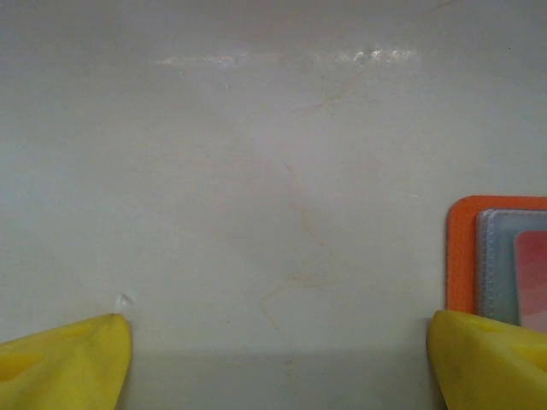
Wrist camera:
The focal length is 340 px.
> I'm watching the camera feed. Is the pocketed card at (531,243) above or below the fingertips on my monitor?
above
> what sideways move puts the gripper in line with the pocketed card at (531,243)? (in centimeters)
7.1 centimetres to the right
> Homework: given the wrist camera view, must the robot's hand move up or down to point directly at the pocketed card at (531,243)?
up
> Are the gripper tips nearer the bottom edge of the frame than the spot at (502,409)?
no
